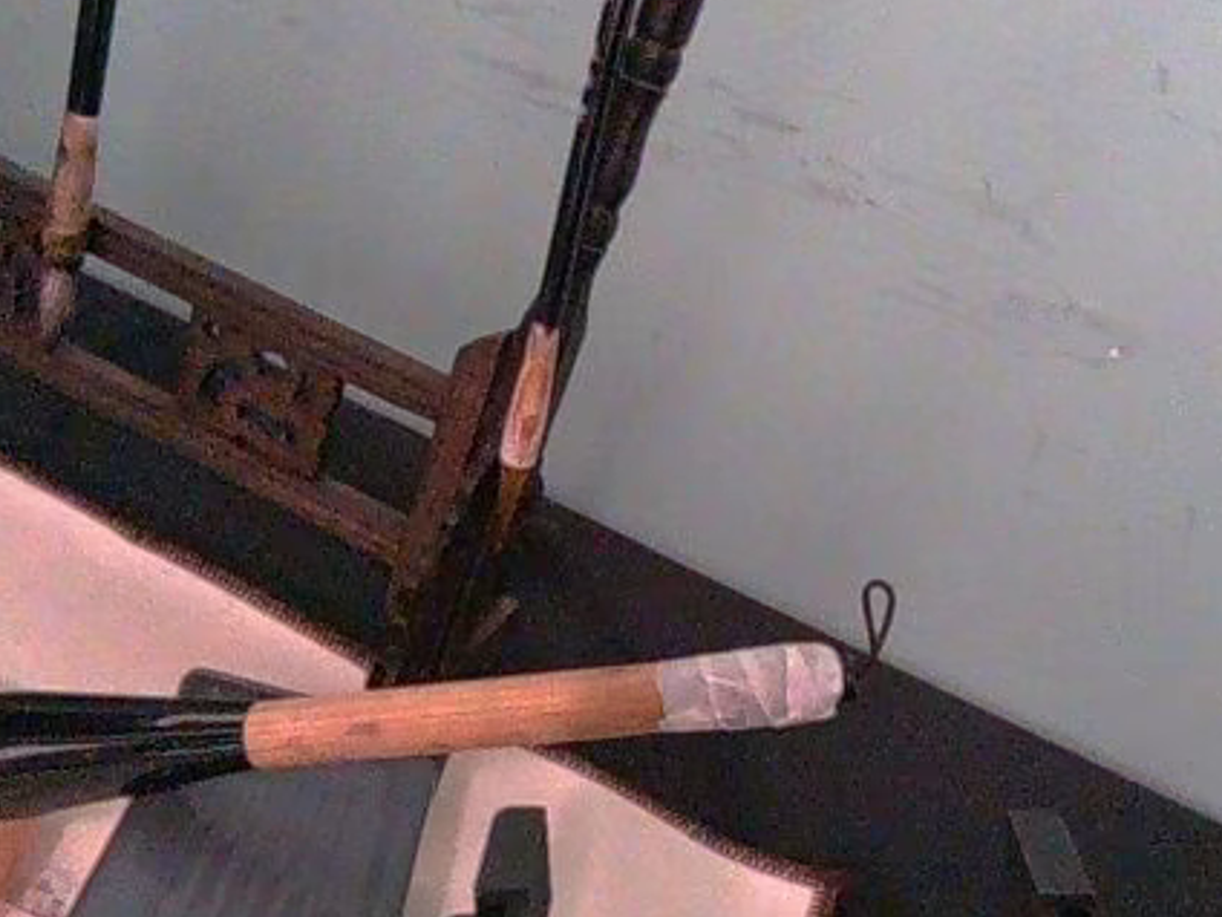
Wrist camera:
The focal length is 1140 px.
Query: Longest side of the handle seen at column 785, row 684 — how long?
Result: I'd put the handle seen at column 785, row 684 at 0.115 metres.
